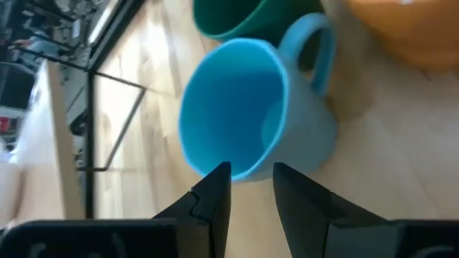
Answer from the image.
What's the straight-line gap from fingertip to the matte light blue faceted mug?
A. 9.8 cm
B. 16.3 cm
Answer:
A
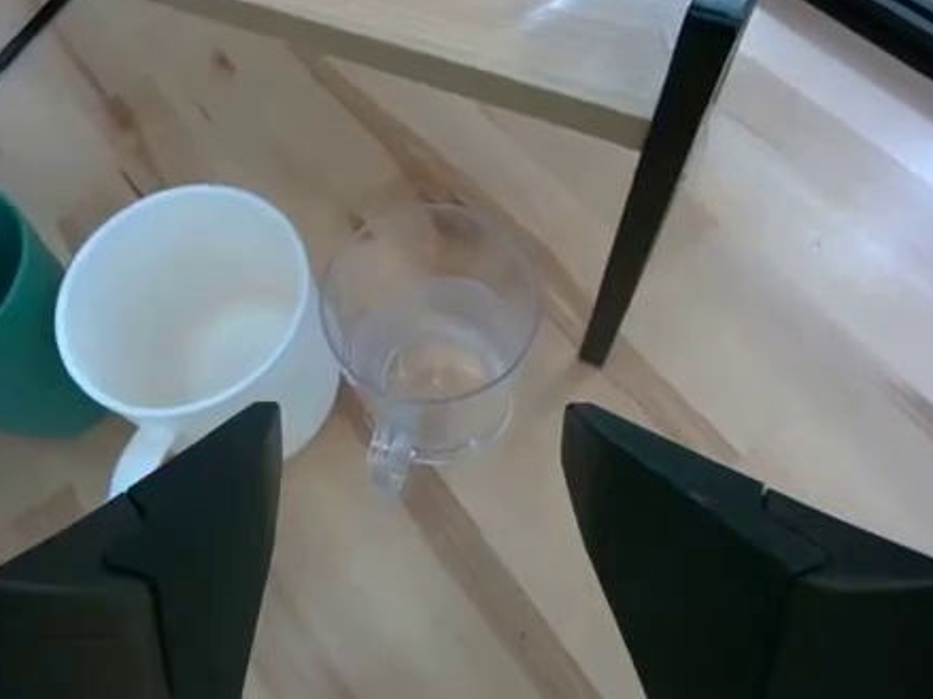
What's the straight-line gap from fingertip to the white mug near <192, 338>?
A. 69.3 cm
B. 21.6 cm
C. 47.0 cm
D. 31.9 cm
Answer:
B
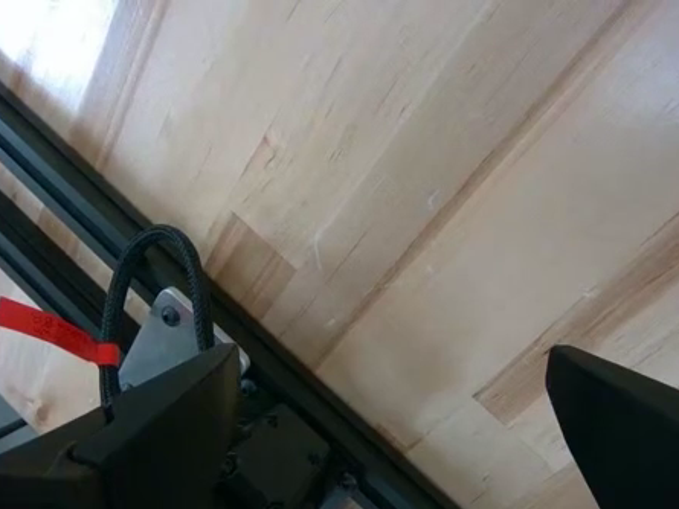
What's the straight-line gap from fingertip to the black frame rail near <399, 496>?
A. 27.8 cm
B. 42.4 cm
C. 11.9 cm
D. 18.2 cm
Answer:
C
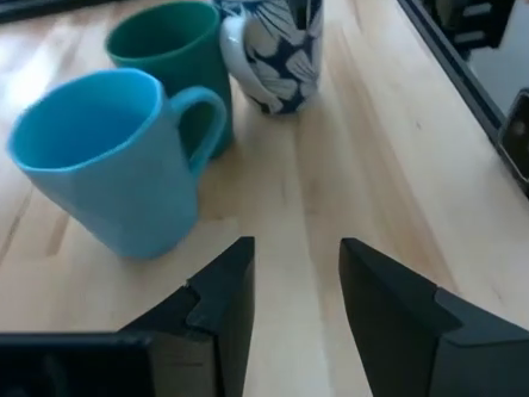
What's the straight-line gap from fingertip to the matte light blue faceted mug near <94, 141>?
A. 29.7 cm
B. 67.5 cm
C. 44.8 cm
D. 19.7 cm
Answer:
D
